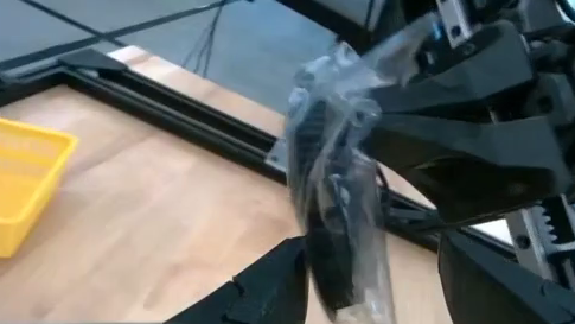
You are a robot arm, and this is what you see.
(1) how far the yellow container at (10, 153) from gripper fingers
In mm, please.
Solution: Looks like 390 millimetres.
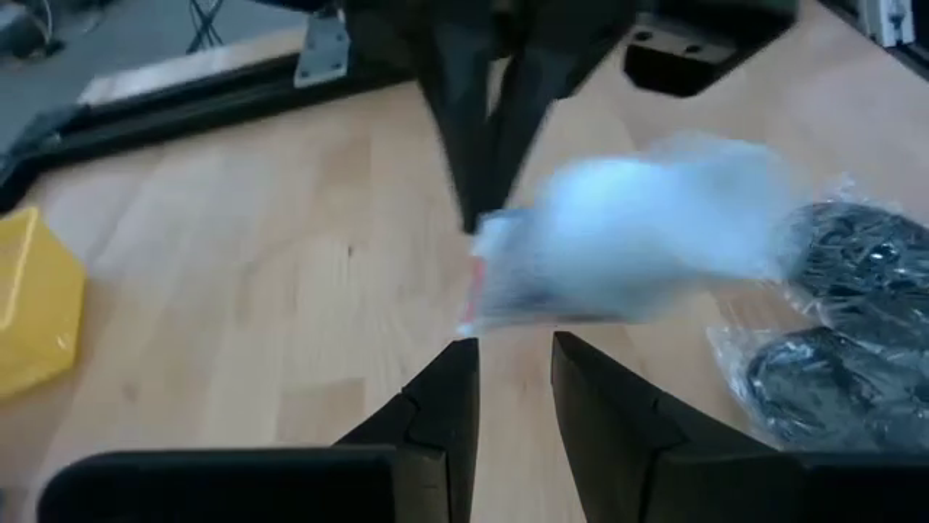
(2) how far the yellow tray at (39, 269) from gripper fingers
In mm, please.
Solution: Looks like 337 millimetres.
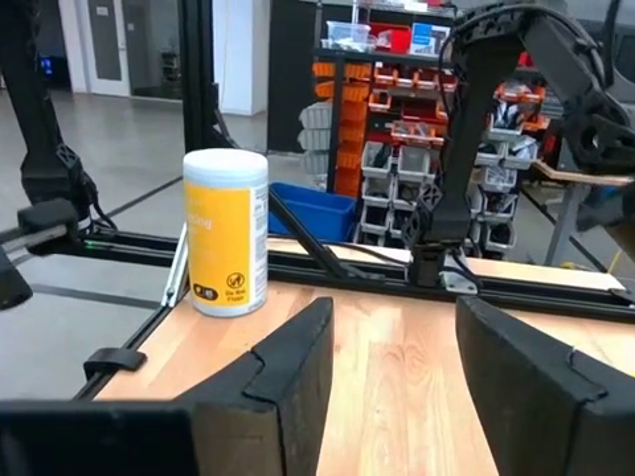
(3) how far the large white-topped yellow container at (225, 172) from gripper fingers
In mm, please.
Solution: Looks like 448 millimetres.
